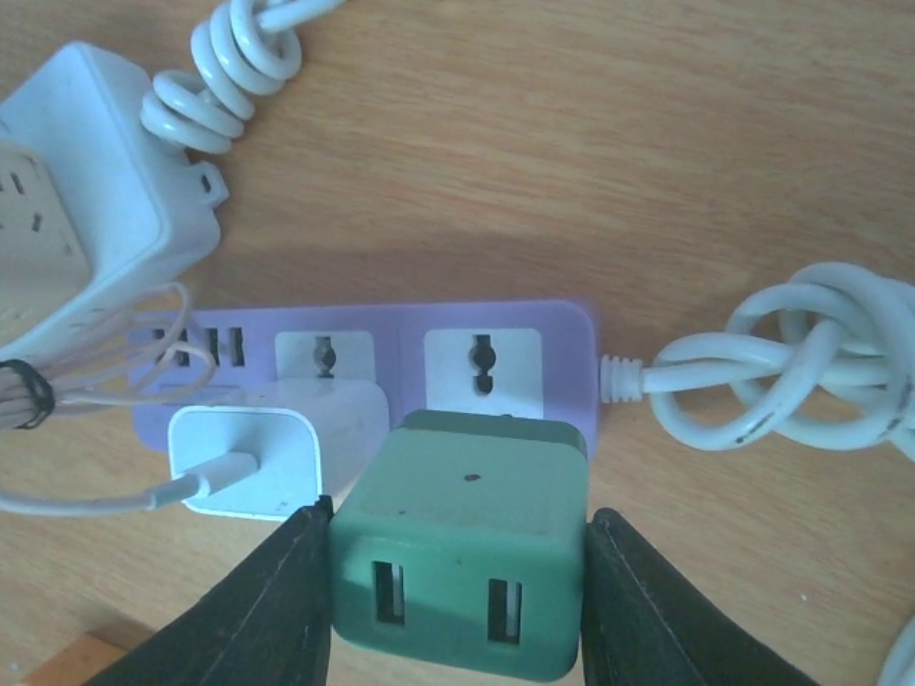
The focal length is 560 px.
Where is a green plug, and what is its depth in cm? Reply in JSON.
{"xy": [459, 529], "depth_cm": 8.2}
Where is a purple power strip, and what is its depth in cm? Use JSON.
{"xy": [239, 335], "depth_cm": 18.0}
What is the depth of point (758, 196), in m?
0.160
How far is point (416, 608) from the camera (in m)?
0.082
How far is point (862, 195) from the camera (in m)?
0.152
